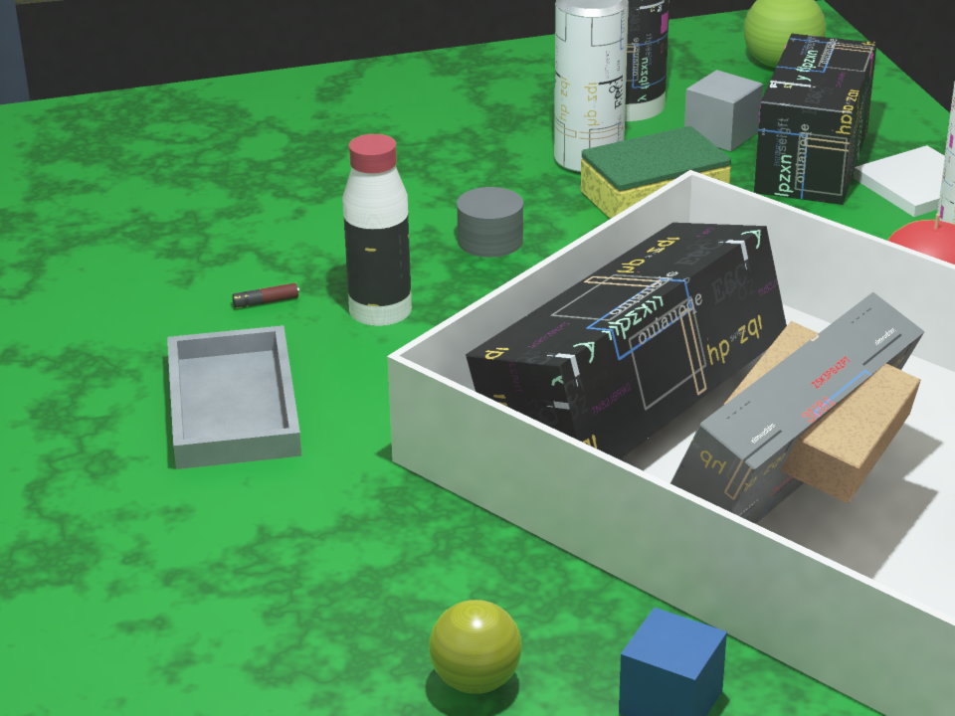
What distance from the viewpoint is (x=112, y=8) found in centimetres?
408.0

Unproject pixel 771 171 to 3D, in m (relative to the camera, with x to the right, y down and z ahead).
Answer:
(0.216, -0.137, 1.421)

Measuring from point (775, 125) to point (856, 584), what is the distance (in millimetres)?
534

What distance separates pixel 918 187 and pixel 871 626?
55.1cm

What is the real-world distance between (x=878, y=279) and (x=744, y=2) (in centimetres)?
292.7

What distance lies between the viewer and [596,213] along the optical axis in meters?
1.41

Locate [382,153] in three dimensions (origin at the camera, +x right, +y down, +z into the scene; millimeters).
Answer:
(-60, -130, 1226)

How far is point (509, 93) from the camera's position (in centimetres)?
158.5

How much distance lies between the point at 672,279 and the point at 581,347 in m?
0.10

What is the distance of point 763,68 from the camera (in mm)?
1620

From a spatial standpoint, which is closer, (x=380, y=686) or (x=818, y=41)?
(x=380, y=686)

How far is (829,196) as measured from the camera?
1.42 meters

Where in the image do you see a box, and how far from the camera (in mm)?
(788, 408), 1036 mm

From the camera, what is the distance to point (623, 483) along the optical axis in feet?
3.37

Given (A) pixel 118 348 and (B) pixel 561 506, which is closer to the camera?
(B) pixel 561 506

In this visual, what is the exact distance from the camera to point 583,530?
1.07 meters

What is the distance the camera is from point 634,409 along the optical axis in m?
1.12

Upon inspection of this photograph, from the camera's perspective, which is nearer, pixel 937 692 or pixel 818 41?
pixel 937 692
